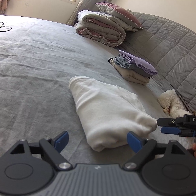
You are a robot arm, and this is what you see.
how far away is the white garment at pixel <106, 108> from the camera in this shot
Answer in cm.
roughly 21 cm

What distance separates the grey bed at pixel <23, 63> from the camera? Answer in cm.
roughly 26 cm

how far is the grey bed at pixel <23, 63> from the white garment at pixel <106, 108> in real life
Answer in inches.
roughly 10 in

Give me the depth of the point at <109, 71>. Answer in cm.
roughly 50 cm

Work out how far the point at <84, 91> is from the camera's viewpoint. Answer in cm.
roughly 22 cm

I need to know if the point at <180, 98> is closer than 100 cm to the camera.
yes

